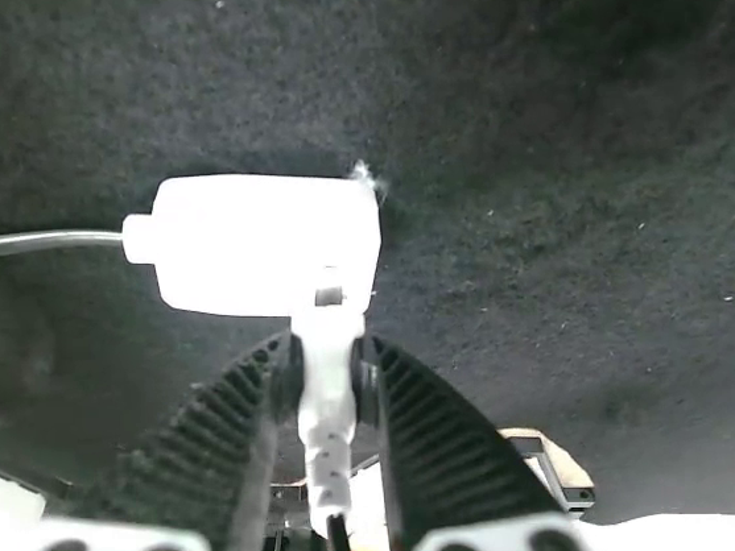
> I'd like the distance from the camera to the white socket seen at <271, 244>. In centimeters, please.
13.0 centimeters.
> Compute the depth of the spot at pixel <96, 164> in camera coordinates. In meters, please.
0.129 meters.
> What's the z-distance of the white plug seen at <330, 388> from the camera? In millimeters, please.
125 millimeters.
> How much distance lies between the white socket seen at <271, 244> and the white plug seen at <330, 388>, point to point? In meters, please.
0.033 meters.
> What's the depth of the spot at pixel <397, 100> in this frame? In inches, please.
4.7 inches.
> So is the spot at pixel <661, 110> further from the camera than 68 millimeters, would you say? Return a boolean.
True
